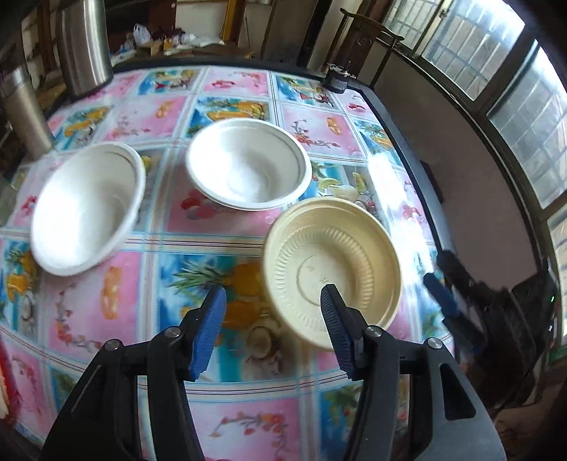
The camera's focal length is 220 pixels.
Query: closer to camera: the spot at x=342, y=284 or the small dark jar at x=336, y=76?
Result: the spot at x=342, y=284
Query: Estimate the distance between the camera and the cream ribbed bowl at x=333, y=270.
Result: 0.231 m
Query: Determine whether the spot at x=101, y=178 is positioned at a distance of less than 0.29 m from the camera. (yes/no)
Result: yes
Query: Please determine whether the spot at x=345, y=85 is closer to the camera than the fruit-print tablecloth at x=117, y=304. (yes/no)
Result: no
